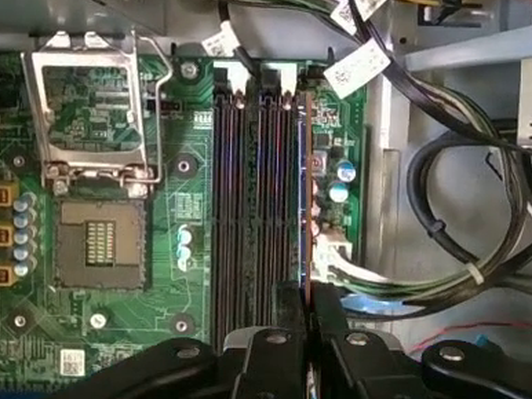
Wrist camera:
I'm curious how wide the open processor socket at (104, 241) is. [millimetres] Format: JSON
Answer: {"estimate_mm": 40}
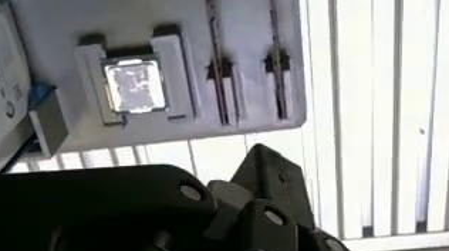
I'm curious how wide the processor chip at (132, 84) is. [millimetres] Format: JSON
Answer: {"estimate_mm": 34}
